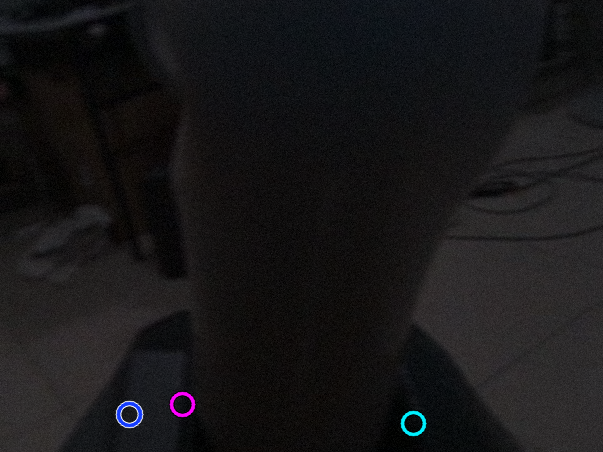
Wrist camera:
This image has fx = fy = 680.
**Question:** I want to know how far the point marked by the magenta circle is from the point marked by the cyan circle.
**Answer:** 2.3 cm

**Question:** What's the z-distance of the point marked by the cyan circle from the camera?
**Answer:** 6.7 cm

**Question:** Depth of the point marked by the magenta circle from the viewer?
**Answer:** 6.5 cm

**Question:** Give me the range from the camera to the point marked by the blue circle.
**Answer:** 6.4 cm

